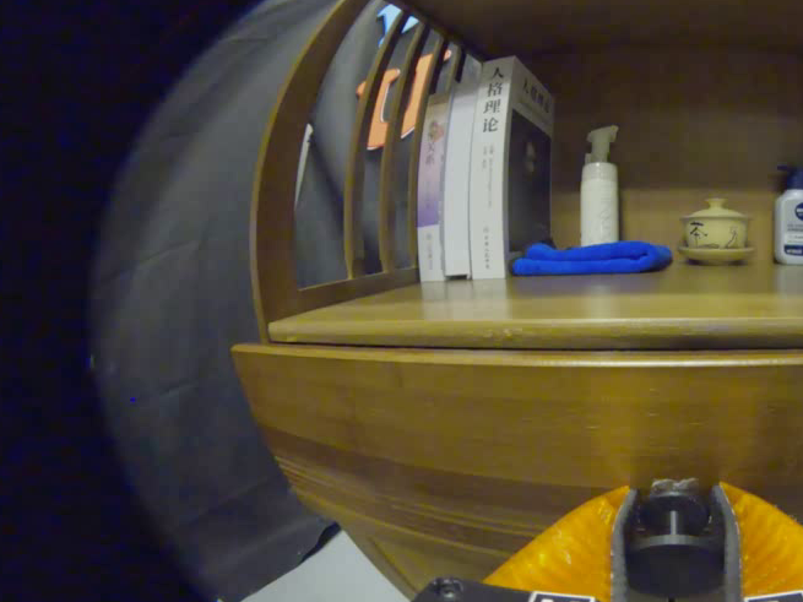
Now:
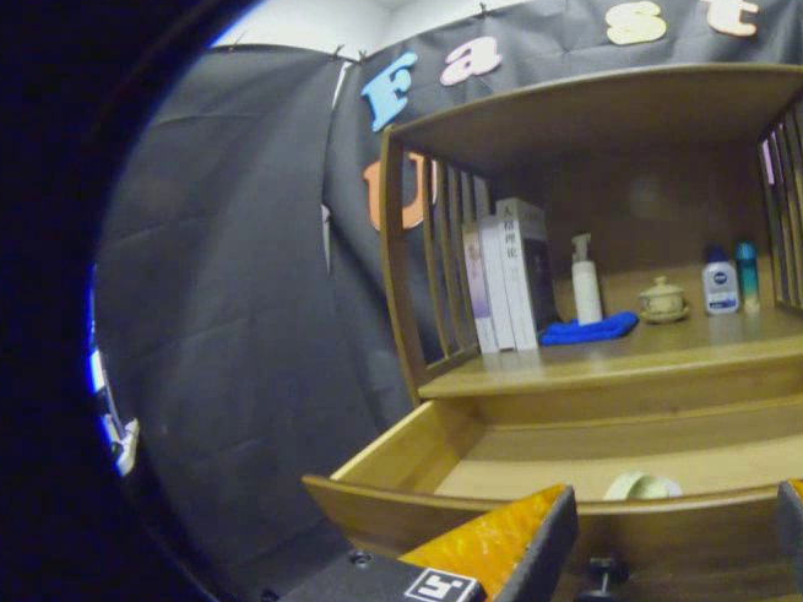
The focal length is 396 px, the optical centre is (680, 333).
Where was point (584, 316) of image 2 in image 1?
[589, 239]
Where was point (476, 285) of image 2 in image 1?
[428, 175]
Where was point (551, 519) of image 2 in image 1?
on the gripper
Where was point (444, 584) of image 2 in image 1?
on the gripper
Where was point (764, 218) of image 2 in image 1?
out of view
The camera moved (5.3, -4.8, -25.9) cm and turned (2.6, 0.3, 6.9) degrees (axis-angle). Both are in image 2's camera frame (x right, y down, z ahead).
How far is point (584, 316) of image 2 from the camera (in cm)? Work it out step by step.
Same point in image 1: (589, 239)
Lens distortion: too large to triangulate
Depth by eye ≈ 69.1 cm
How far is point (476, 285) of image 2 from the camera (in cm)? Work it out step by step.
Same point in image 1: (428, 175)
Lens distortion: too large to triangulate
Depth by eye ≈ 57.7 cm
